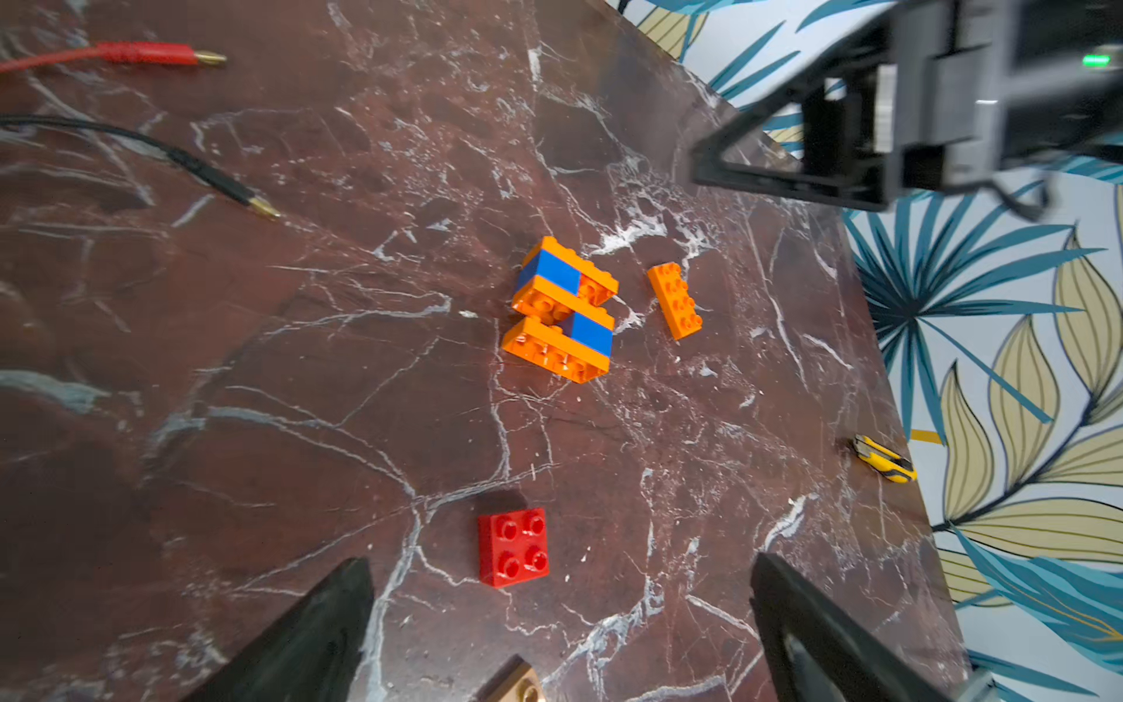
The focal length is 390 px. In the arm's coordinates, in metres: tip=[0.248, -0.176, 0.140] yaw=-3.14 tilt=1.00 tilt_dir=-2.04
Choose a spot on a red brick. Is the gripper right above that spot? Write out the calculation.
Red brick: at (514, 548)
Going straight down, the gripper lands at: (407, 544)
Error right in the picture ≈ 0.048 m
Error up in the picture ≈ -0.002 m
Picture right, in the arm's axes = (cos(yaw), sin(yaw)) = (cos(-3.14), sin(-3.14)) = (-1.000, -0.002)
Picture up, in the arm's axes = (-sin(yaw), cos(yaw)) = (0.002, -1.000)
Move = error right * picture right + error up * picture up = 0.048 * (-1.000, -0.002) + (-0.002) * (0.002, -1.000) = (-0.048, 0.002) m
Target = tip + move = (0.248, -0.176) + (-0.048, 0.002) = (0.200, -0.174) m
Length of the move = sqrt((-0.048)^2 + 0.002^2) = 0.048 m
Lined up (within 0.02 m)? 0.048 >= 0.02, so no
